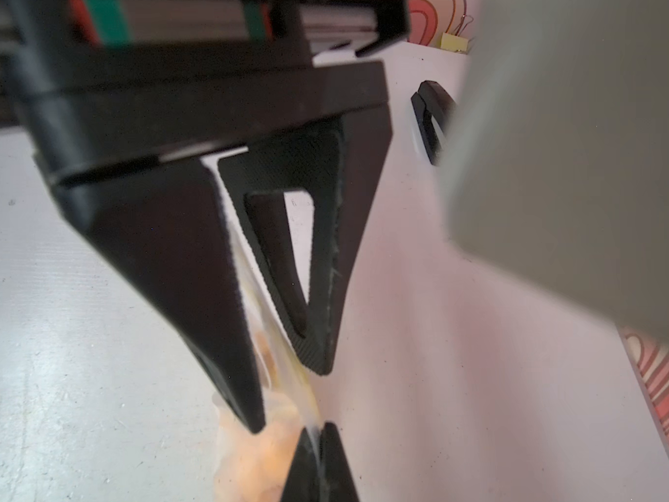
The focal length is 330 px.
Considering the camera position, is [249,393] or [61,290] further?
[61,290]

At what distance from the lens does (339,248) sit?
10.0 centimetres

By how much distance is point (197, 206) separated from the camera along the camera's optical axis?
6.6 centimetres

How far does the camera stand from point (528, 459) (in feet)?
1.034

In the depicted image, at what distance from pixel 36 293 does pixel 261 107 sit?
28.0cm

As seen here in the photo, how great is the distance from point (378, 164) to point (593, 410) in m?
0.419

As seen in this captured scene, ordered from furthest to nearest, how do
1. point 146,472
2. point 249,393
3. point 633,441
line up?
point 633,441, point 146,472, point 249,393

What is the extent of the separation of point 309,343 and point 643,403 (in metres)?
0.468

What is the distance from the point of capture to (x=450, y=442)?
29.8 centimetres

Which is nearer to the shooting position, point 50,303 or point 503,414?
point 50,303

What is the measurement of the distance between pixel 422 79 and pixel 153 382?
478 millimetres

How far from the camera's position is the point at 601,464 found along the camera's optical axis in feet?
1.116

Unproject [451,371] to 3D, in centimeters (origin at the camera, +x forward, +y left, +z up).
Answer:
(32.3, -11.3, -10.9)

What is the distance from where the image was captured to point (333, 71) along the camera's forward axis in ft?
0.255

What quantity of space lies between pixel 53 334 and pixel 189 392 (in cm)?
10.7

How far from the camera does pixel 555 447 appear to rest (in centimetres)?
33.0

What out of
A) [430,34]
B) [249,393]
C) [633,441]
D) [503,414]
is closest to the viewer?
[249,393]

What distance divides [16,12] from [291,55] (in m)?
0.044

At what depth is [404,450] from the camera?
28.2 cm

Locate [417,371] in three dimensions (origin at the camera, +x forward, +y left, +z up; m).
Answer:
(0.312, -0.077, -0.106)

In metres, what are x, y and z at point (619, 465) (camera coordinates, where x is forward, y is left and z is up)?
(0.347, -0.294, -0.207)

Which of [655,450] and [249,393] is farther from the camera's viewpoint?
[655,450]

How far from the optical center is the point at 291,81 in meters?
0.071
